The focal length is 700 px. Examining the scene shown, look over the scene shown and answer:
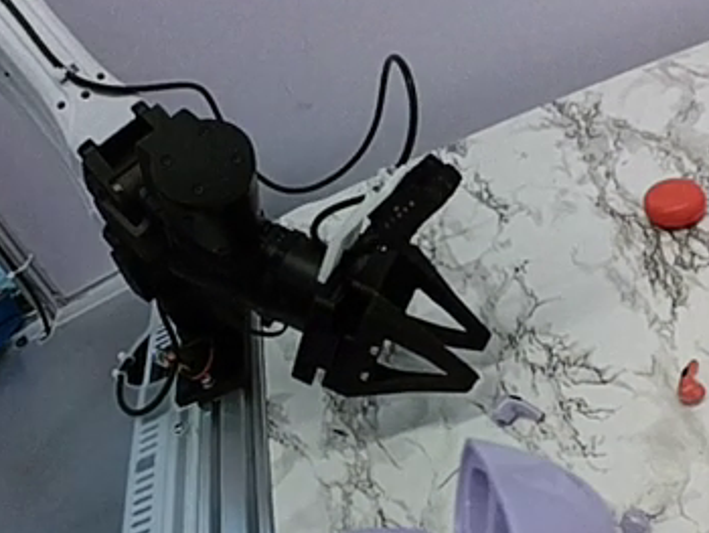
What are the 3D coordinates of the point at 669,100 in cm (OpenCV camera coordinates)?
(31.0, -17.0, 63.4)

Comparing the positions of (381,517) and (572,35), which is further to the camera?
(572,35)

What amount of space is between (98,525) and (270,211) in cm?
43.2

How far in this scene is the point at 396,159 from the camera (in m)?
0.805

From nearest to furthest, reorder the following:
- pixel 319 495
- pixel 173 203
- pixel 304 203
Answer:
pixel 173 203 → pixel 319 495 → pixel 304 203

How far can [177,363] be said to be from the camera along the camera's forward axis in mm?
580

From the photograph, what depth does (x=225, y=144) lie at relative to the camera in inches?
14.81

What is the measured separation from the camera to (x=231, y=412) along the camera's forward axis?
1.752 feet

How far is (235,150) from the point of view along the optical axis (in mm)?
374

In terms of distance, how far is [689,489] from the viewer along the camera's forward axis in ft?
1.064

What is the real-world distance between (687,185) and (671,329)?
13.8 cm

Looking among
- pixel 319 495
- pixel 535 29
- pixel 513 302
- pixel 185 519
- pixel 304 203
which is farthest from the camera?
pixel 304 203

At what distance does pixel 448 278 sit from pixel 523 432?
0.178 meters

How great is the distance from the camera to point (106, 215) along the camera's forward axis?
0.456 meters

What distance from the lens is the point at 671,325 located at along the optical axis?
1.369 feet

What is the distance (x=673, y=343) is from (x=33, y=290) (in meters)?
0.722

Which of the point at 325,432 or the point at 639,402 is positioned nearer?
the point at 639,402

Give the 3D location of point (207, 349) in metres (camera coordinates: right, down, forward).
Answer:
(-0.126, 0.070, 0.590)

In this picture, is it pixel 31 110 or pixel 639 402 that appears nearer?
pixel 639 402

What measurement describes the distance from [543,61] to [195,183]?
0.541 metres

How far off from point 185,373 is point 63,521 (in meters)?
0.163

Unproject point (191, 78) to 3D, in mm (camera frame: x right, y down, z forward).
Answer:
(-176, -204, 725)

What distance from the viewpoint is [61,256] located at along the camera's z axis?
2.645 ft
